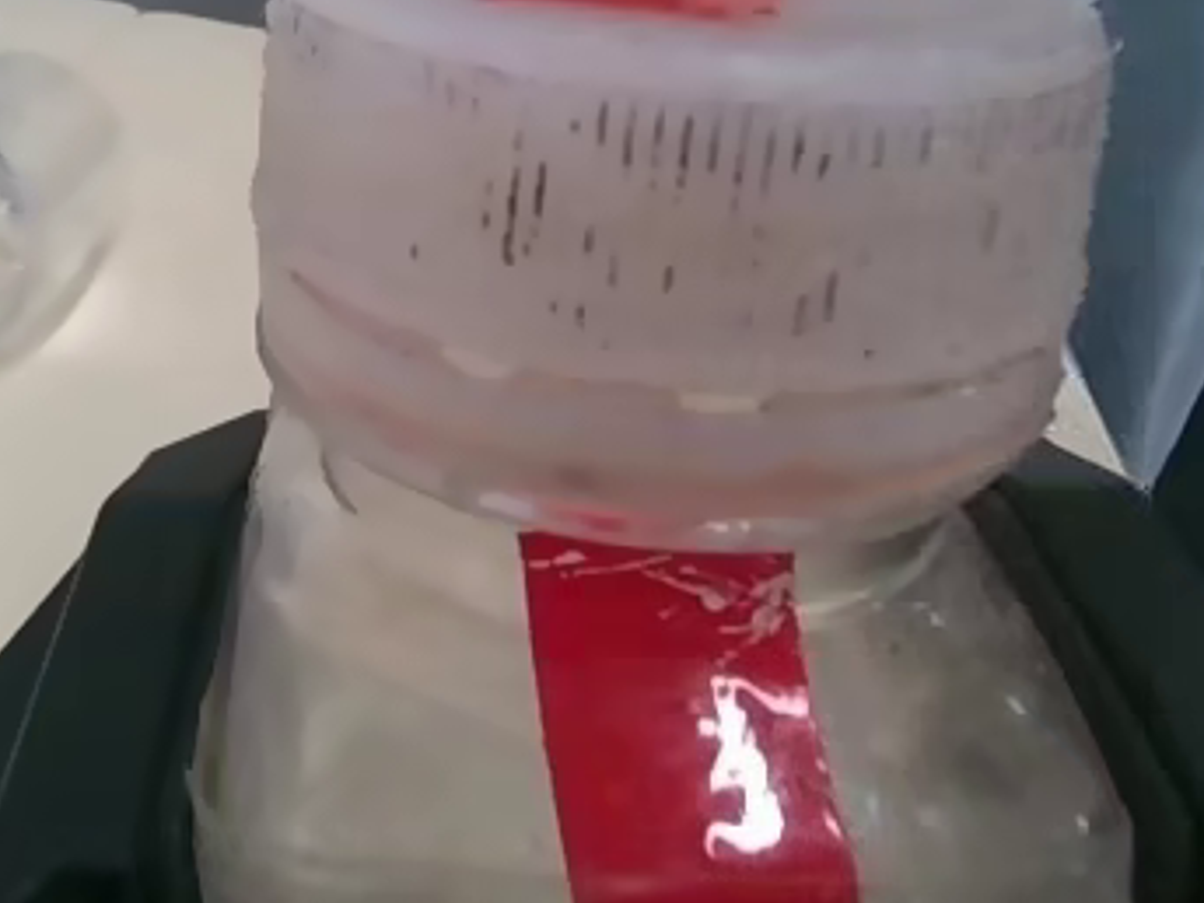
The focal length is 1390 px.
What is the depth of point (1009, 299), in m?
0.061
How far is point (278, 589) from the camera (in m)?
0.068
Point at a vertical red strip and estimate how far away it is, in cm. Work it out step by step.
Position in the image: (708, 862)
Endpoints: (570, 858), (845, 834)
Size in the image = sqrt((845 - 570)**2 + (858 - 834)**2) = 276 px
True size ~ 1.2 cm
Depth = focal length * true size / size in the image = 1390 * 1.2 / 276 = 6.0 cm
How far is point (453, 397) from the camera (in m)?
0.062
